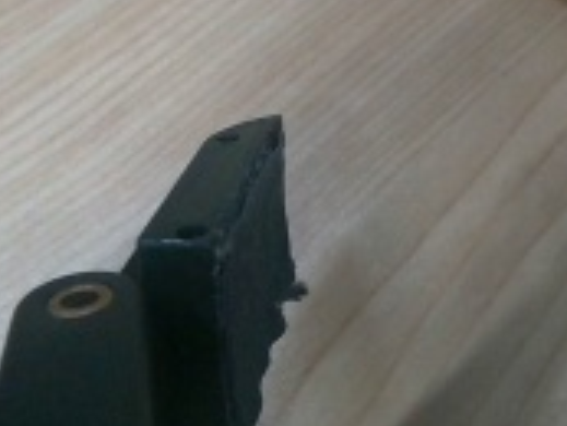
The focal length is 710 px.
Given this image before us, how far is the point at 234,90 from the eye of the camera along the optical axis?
136mm

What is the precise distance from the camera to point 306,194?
12.7 centimetres

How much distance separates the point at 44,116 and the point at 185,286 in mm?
80

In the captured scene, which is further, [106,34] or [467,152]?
[106,34]

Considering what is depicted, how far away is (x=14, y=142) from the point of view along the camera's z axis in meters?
0.140

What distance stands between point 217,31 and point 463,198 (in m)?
0.059

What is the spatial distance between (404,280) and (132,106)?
6.1 centimetres

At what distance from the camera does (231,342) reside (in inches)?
3.00

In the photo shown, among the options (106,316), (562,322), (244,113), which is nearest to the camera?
(106,316)

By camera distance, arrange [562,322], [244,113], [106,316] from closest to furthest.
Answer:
1. [106,316]
2. [562,322]
3. [244,113]

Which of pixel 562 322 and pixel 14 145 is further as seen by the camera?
pixel 14 145

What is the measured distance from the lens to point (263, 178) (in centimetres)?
8.8

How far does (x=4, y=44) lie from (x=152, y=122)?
3.7 cm

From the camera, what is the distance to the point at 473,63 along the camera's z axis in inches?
5.11

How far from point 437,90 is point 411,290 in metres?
0.038

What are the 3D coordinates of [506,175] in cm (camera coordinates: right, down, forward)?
(3.9, -0.7, 12.1)

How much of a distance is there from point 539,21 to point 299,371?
0.259ft

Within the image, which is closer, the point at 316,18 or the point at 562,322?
the point at 562,322

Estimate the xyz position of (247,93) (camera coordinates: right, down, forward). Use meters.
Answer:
(-0.006, -0.023, 0.135)

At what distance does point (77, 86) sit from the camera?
5.58 inches

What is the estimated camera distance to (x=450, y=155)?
0.124 metres

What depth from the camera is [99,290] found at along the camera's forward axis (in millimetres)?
74

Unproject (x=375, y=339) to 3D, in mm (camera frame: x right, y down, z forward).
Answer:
(15, 20, 116)
